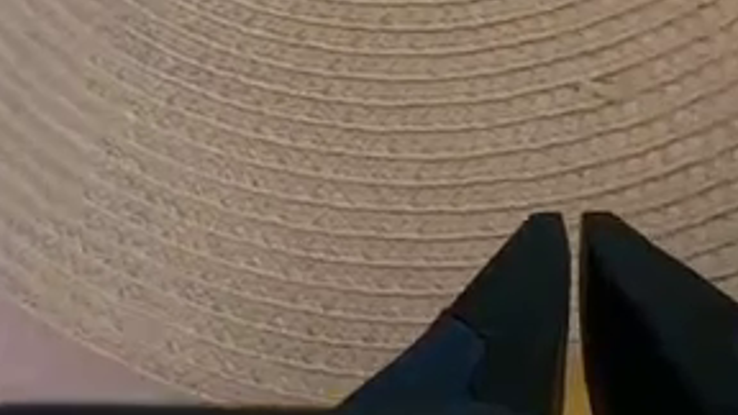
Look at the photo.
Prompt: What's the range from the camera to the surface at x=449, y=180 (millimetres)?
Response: 152

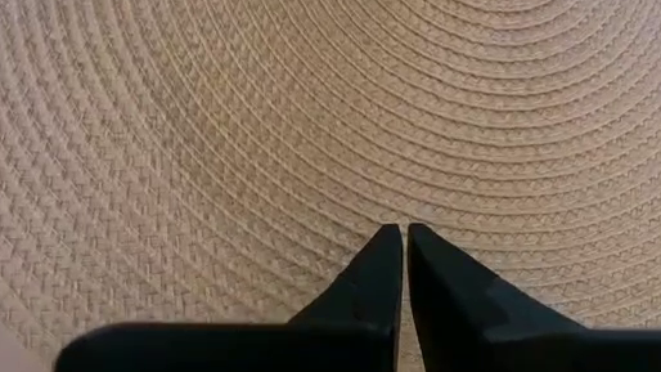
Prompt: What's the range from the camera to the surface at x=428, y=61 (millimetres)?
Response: 131

